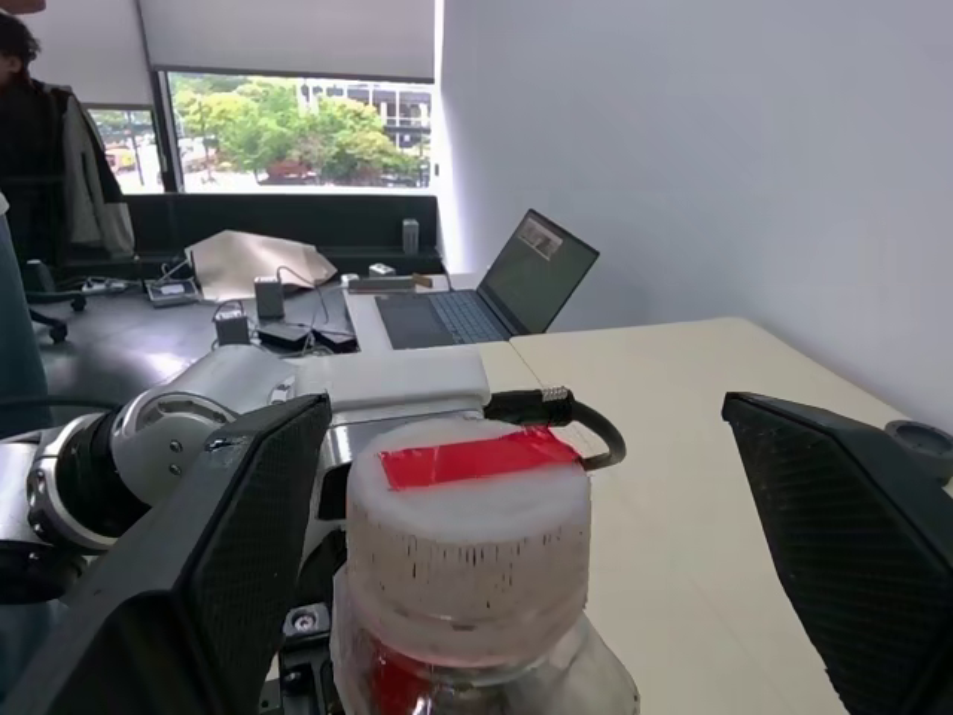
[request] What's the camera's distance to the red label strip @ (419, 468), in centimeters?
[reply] 8.8 cm.
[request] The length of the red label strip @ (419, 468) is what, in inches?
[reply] 1.2 in.
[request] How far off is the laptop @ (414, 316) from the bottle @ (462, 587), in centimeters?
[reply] 90.0 cm.
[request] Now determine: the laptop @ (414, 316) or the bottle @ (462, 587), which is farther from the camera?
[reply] The laptop.
